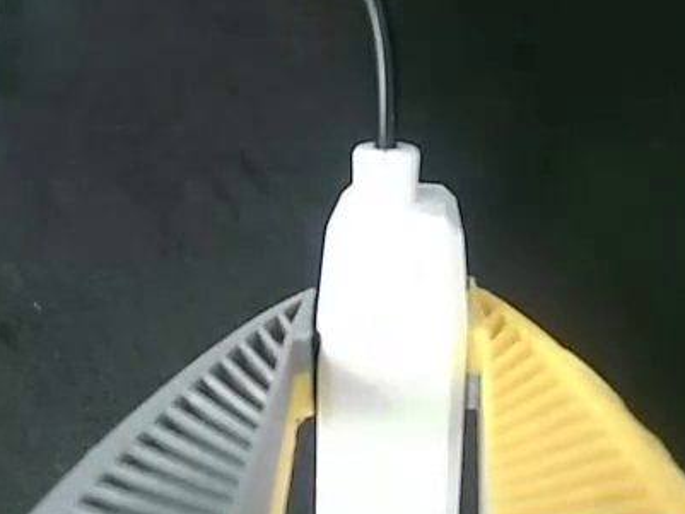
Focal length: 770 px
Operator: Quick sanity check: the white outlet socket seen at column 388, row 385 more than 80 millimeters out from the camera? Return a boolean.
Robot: true
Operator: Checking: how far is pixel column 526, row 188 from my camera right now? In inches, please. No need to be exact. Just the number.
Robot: 6
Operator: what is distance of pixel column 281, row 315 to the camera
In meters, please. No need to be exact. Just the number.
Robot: 0.12
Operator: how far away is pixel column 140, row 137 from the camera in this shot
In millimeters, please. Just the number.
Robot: 169
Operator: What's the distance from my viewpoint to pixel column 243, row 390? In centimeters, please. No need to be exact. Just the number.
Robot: 11
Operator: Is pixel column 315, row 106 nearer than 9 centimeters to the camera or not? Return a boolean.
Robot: false
